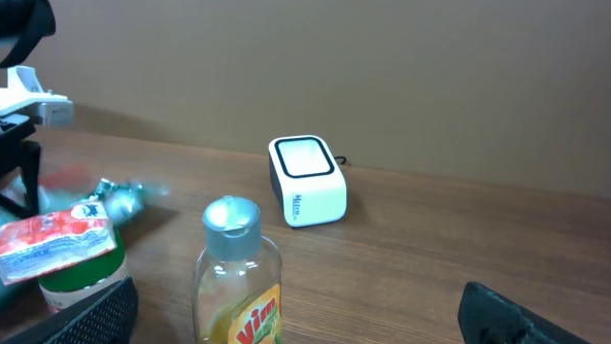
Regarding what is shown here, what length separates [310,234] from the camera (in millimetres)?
441

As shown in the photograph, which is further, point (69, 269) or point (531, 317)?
point (69, 269)

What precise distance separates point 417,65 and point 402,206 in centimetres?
22.6

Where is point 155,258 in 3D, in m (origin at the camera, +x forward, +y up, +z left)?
(0.387, -0.101, 0.177)

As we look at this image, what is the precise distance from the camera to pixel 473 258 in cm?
40.3

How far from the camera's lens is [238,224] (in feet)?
0.568

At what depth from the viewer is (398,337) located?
0.299 meters

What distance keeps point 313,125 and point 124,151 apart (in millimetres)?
396

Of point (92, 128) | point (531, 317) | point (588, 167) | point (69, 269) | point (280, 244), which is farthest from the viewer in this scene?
point (92, 128)

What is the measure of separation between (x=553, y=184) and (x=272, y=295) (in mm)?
570

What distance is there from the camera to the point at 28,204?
308mm

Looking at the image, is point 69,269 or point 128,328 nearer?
point 128,328

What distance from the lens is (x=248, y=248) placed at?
7.06 inches

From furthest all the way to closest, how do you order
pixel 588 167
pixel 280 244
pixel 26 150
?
pixel 588 167, pixel 280 244, pixel 26 150

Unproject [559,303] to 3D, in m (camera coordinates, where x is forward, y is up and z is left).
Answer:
(0.341, -0.134, -0.259)

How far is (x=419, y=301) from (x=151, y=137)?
0.647m

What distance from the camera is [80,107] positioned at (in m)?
0.759

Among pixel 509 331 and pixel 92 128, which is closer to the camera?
pixel 509 331

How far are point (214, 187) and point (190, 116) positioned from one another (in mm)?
220

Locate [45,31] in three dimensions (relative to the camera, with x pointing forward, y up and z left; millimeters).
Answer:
(300, 129, 238)

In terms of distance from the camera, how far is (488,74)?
1.693 feet

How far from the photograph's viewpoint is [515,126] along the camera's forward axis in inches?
21.21

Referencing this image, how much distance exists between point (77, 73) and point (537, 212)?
0.917m
